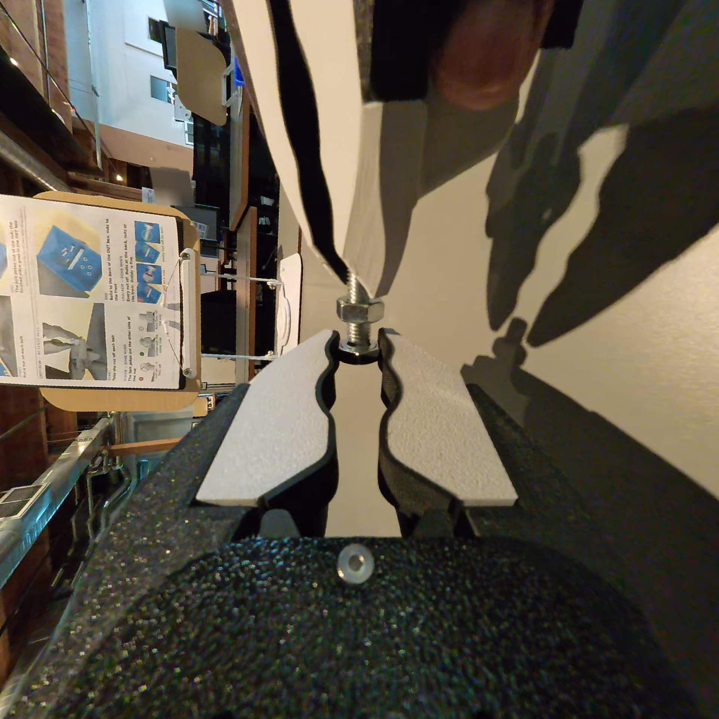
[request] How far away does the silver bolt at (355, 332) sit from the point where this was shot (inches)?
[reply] Roughly 4.6 inches
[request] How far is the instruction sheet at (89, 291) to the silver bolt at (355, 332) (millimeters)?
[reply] Roughly 561 millimeters
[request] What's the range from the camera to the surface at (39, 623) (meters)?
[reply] Roughly 4.302 meters
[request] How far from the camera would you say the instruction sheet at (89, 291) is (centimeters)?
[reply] Roughly 47.4 centimeters
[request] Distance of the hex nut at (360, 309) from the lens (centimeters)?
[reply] Roughly 11.0 centimeters
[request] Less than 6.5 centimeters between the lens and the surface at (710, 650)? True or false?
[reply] False
